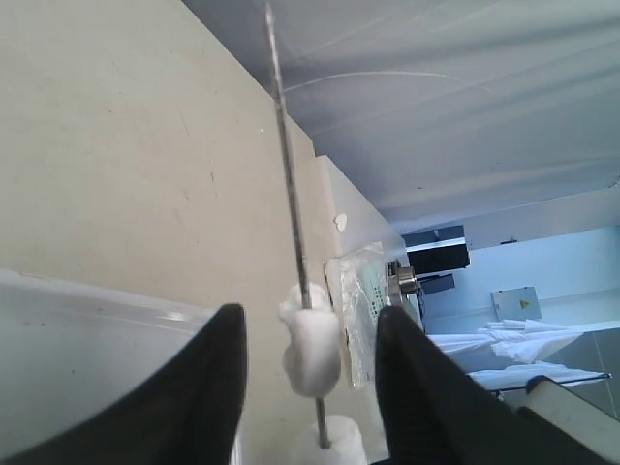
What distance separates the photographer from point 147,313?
0.985ft

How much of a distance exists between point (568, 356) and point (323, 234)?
5.407m

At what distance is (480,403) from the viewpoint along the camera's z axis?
0.076 m

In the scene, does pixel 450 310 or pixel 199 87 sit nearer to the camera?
pixel 199 87

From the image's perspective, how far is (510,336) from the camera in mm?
3599

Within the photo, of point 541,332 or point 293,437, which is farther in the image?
point 541,332

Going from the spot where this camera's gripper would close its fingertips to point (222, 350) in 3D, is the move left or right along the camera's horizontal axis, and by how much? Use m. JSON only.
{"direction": "left", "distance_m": 0.018}

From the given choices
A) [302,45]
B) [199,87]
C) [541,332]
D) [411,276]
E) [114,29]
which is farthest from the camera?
[541,332]

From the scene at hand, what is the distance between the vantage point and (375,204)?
5.611ft

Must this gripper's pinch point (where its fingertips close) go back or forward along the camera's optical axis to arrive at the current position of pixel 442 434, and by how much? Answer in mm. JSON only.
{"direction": "back", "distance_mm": 51}

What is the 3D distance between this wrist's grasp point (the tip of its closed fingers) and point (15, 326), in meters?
0.164

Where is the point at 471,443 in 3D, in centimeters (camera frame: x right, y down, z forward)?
(2.2, 3.1, 6.4)

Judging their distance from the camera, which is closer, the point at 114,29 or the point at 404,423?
the point at 404,423

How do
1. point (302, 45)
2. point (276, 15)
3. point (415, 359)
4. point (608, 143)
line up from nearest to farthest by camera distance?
point (415, 359) < point (276, 15) < point (302, 45) < point (608, 143)

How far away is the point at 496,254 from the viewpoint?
19.444ft

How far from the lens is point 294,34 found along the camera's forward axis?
0.740 metres

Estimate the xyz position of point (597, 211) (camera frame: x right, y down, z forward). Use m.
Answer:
(2.785, 0.010, 4.648)

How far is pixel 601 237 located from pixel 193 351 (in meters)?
6.527

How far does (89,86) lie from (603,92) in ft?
3.981

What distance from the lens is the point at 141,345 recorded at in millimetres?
291

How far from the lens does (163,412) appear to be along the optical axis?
7.1 cm

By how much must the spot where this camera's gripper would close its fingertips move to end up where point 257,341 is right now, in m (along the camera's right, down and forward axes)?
(-0.051, 0.094, 0.338)

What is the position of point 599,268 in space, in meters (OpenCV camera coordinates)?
(3.401, 0.682, 5.638)

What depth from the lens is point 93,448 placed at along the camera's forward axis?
61 millimetres

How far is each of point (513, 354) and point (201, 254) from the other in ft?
12.129

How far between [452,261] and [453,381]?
5.978 metres

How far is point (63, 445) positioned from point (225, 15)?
0.689 m
